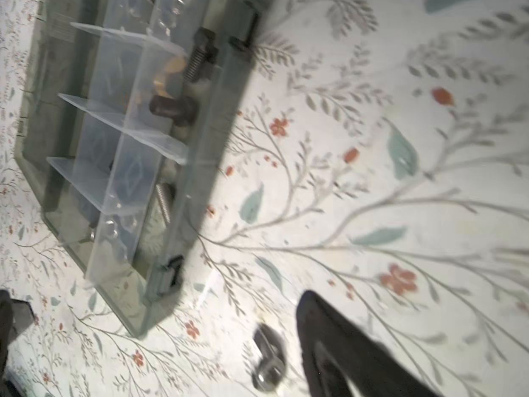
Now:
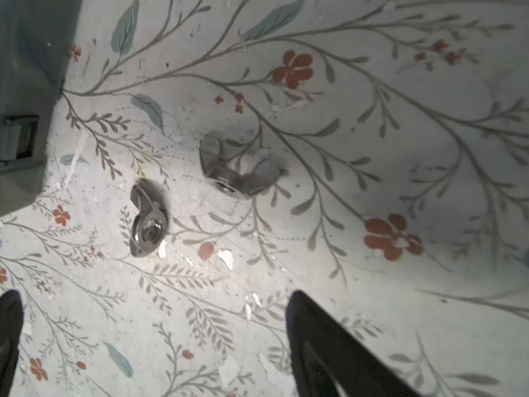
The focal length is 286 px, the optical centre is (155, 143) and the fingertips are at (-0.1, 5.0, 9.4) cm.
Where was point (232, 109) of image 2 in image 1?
[343, 294]
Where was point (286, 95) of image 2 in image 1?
[393, 298]
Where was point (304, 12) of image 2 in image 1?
[405, 238]
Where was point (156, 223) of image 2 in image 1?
[276, 369]
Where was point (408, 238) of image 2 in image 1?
out of view
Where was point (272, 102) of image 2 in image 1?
[380, 300]
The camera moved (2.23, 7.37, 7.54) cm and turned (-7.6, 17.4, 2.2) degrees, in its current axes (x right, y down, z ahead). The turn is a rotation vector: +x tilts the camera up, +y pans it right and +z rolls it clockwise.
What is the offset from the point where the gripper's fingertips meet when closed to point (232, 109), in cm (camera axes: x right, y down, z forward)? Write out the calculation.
Match in image 1: (343, 294)
Lens distortion: small, but non-square pixels can throw off triangulation
Estimated depth ≈ 14.0 cm
Right of the camera ≈ 3.8 cm
Down from the camera ≈ -1.5 cm
From the fingertips = (right, down, depth) - fingertips = (3.8, -1.5, 14.0) - (-0.1, 5.0, 9.4) = (3.9, -6.5, 4.6) cm
Between the fingers? no
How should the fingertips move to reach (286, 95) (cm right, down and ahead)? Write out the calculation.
Match in image 1: (393, 298)
Lens distortion: small, but non-square pixels can throw off triangulation
Estimated depth ≈ 12.9 cm
Right of the camera ≈ 5.9 cm
Down from the camera ≈ -2.0 cm
From the fingertips = (right, down, depth) - fingertips = (5.9, -2.0, 12.9) - (-0.1, 5.0, 9.4) = (6.0, -7.0, 3.5) cm
Between the fingers? no
